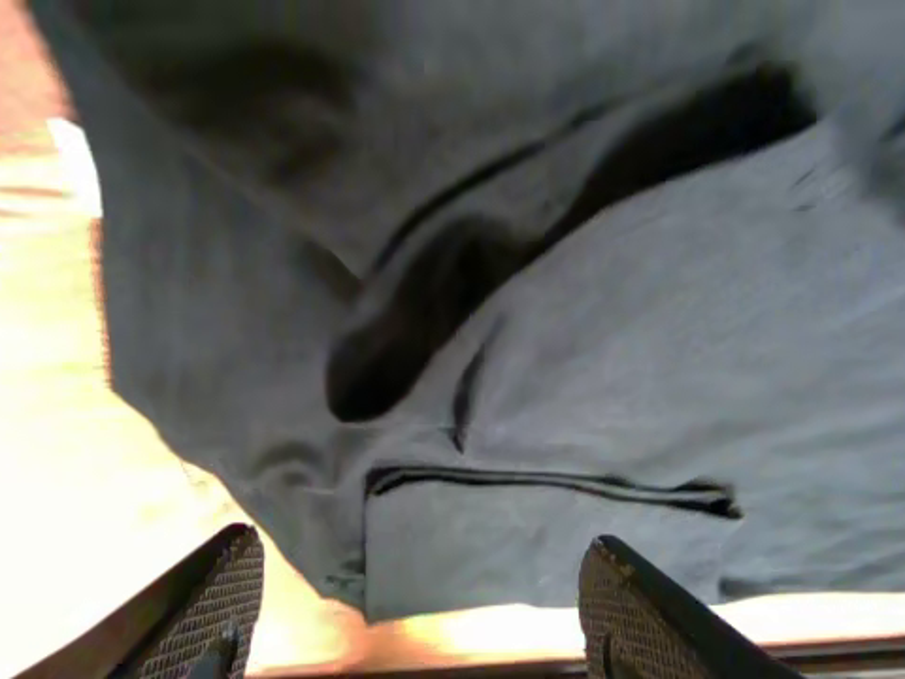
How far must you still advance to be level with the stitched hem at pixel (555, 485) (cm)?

14.0cm

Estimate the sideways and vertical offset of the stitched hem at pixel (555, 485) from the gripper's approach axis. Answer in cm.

5.5cm to the right; 10.0cm down

